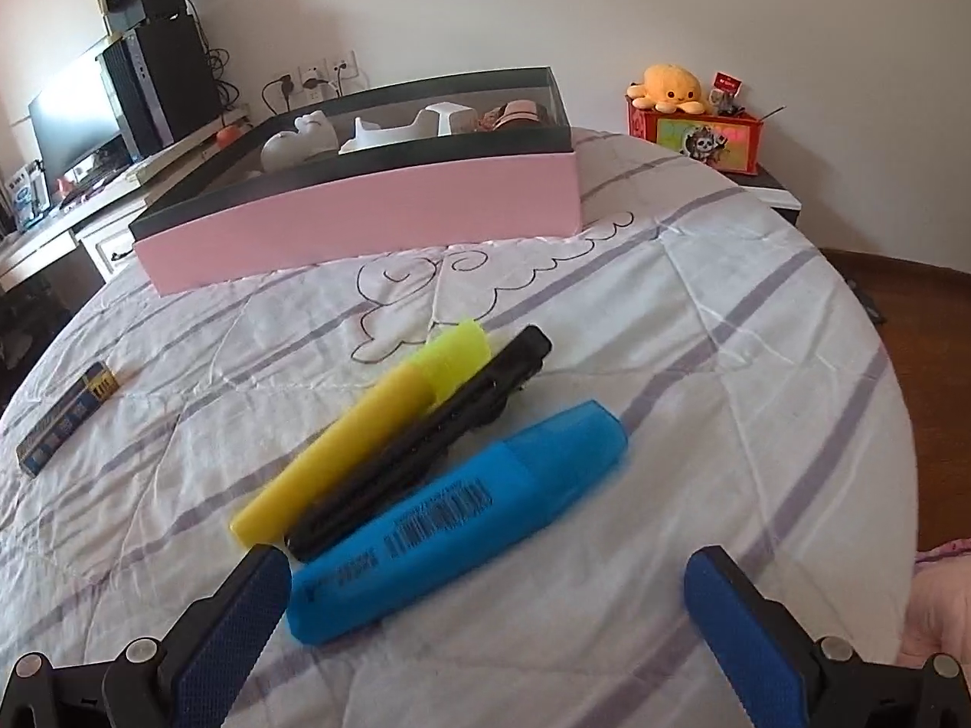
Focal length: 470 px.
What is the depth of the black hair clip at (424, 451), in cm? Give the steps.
Physical size ≈ 1.4 cm
Edge pixels: (405, 428), (436, 465)
Size in the image = √((436 − 405)² + (465 − 428)²) = 48 px
Distance from the camera = focal length × physical size / size in the image = 470 × 1.4 / 48 = 13.7 cm
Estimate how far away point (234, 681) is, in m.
0.074
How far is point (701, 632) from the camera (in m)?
0.095
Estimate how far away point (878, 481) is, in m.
0.109
